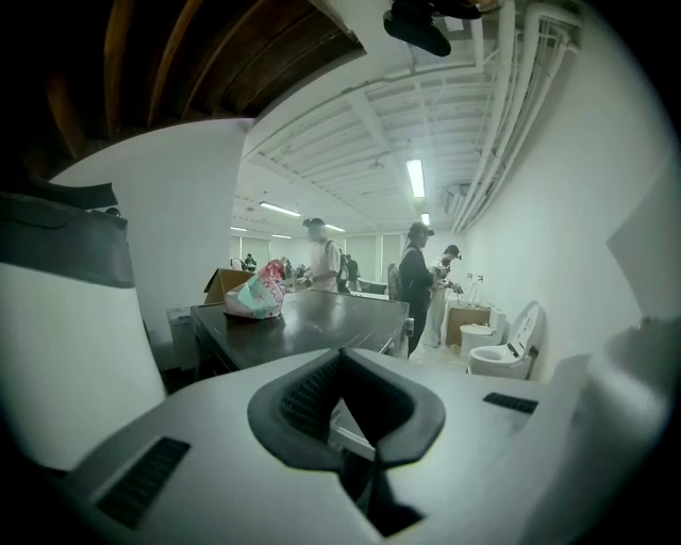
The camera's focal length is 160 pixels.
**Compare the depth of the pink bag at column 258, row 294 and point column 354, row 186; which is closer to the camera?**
the pink bag at column 258, row 294

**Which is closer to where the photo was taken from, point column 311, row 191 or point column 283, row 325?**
point column 283, row 325

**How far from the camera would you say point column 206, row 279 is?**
48.0 inches

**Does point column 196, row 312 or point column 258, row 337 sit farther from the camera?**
point column 196, row 312

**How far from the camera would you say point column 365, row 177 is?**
109.2 inches

